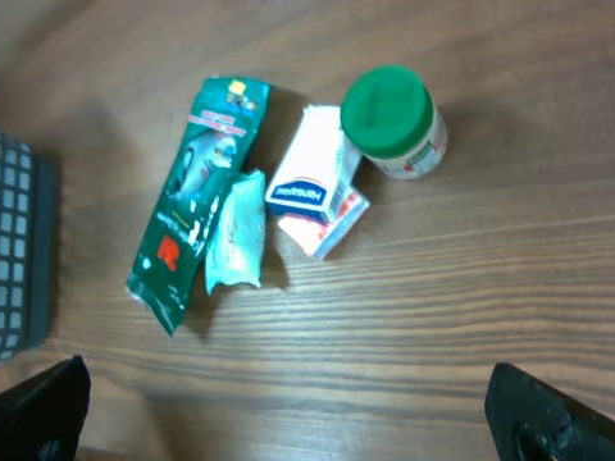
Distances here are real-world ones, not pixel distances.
The straight-line distance between the spot at (600, 388) and the spot at (126, 284) is 50 centimeters.
Depth-wise, of the spot at (28, 409) and the spot at (46, 159), the nearer is the spot at (28, 409).
Along the camera's viewing axis, the spot at (550, 132) is 33 centimeters out.
The spot at (126, 284) is at a depth of 54 centimeters.
